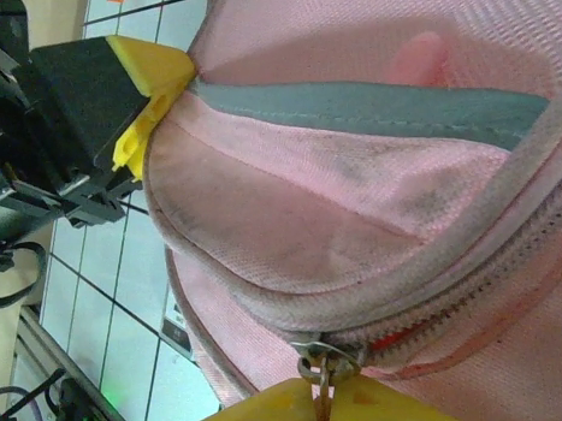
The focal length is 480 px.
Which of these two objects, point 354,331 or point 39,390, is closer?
point 354,331

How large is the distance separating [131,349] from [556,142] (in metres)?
0.444

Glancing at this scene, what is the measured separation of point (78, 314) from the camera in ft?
1.834

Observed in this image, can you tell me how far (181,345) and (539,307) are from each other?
0.346m

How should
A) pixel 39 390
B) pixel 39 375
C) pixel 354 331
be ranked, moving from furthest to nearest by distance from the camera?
pixel 39 375 > pixel 39 390 > pixel 354 331

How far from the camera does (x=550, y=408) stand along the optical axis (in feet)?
0.291

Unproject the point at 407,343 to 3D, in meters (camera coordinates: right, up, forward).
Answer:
(0.025, -0.026, 0.092)

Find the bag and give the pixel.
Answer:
(407, 212)

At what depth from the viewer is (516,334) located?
0.092 m

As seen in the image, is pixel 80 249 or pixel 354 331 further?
pixel 80 249

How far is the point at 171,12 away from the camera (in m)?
0.460

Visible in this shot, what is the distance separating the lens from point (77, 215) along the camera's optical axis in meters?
0.240

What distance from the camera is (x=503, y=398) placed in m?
0.092

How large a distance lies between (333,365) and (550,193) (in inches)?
1.98

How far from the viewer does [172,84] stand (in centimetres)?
22.1

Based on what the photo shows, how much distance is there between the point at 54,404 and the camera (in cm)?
54.9

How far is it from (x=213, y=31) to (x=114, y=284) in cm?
34.1

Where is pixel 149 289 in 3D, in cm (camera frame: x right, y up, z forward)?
(-12.0, -7.3, 44.2)
